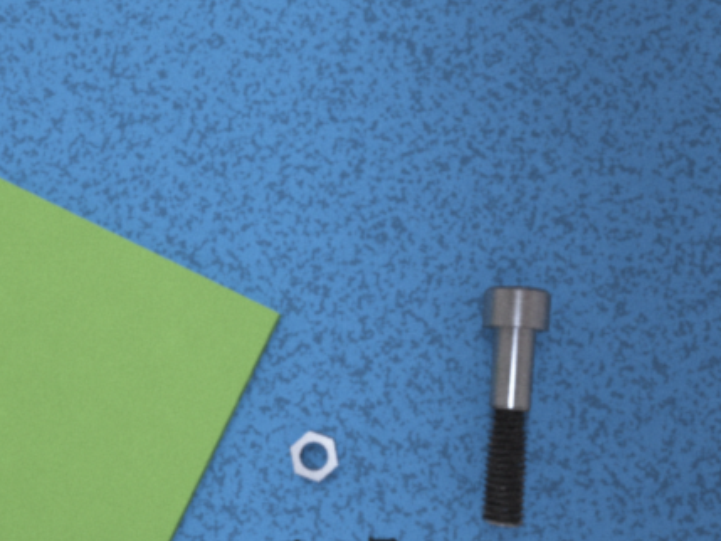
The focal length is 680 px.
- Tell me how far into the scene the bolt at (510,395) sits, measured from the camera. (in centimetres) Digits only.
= 18.8
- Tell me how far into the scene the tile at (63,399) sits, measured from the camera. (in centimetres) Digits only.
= 20.7
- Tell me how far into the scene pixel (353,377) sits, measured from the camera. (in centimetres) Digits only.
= 20.7
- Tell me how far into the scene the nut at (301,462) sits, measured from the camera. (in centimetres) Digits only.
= 19.8
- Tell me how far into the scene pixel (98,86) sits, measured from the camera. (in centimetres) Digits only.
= 22.8
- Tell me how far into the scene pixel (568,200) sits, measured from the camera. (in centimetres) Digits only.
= 21.1
